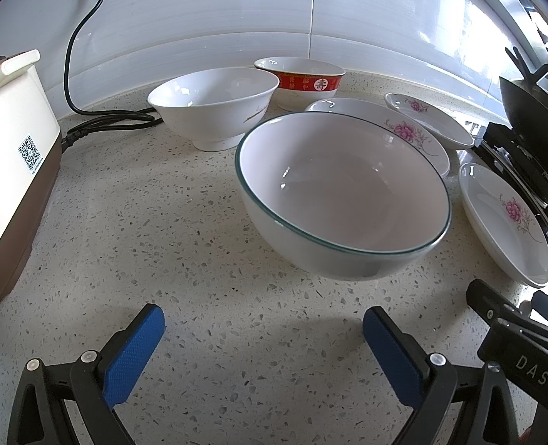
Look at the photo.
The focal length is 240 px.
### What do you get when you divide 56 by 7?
8

### How much distance lies between the teal-rimmed bowl at (344,189) and the plain white bowl at (215,104), point to point? (Unit: centimetres) Tell me briefly.
Just about 10.5 centimetres.

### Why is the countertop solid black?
It isn't; it's a speckled light grey-beige.

### Checking: how far is pixel (248,235) from my camera right now? (Unit: centimetres) Answer in a sentence.
That's 14.8 centimetres.

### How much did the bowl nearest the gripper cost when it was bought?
I can't tell what it cost from the photo.

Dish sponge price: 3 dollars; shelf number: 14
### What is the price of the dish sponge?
3 dollars

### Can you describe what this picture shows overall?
Several bowls and dishes sit on a speckled countertop in front of a pale tiled wall. A black gripper with two fingers reaches in from the bottom, and a dark pan and a black cord are visible toward the edges.

